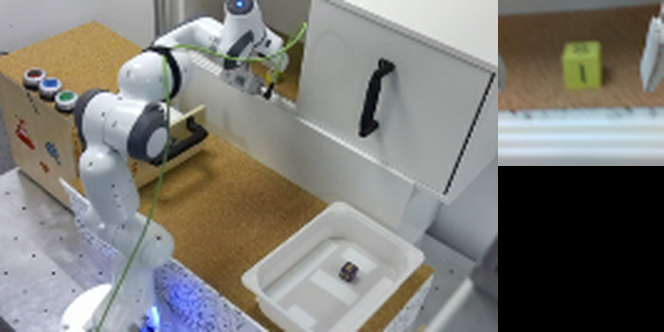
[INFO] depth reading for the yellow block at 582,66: 0.287 m.
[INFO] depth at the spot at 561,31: 0.437 m.
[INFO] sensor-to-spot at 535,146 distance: 0.257 m.
